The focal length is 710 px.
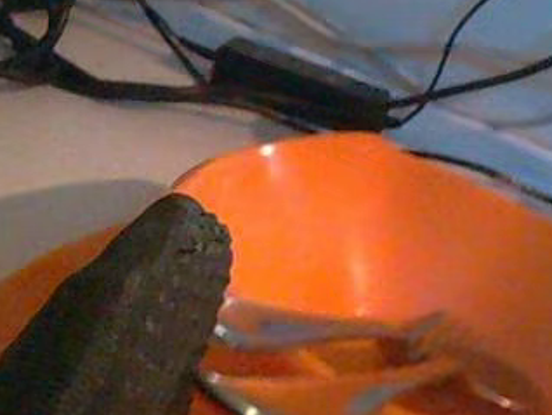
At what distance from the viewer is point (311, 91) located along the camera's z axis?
0.50 meters

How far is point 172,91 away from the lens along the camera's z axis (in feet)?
1.44

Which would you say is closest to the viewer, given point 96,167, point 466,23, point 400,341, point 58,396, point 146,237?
point 58,396

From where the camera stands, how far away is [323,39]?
1.779ft

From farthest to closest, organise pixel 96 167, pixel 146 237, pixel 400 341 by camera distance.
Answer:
1. pixel 96 167
2. pixel 400 341
3. pixel 146 237

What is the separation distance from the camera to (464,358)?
25.3cm

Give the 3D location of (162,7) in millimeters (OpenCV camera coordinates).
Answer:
(-87, -155, 561)

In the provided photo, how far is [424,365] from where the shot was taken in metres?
0.21

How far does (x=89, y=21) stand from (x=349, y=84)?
0.611ft

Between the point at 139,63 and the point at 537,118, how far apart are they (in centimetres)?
29.2

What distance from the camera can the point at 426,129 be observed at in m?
0.53

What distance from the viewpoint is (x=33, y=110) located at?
374mm

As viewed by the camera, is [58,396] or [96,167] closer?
[58,396]

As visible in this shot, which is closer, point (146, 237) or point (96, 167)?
point (146, 237)

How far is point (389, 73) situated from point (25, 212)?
0.32 metres

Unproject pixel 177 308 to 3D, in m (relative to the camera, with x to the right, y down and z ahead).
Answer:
(-0.011, 0.012, 0.085)

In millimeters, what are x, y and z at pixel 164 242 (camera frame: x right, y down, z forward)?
(-13, 4, 88)

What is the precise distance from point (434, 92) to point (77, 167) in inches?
11.19

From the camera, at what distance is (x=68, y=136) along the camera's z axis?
1.173 ft

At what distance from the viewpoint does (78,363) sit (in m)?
0.07

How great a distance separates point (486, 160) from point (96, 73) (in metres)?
0.28

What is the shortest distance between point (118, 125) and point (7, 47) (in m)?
0.09
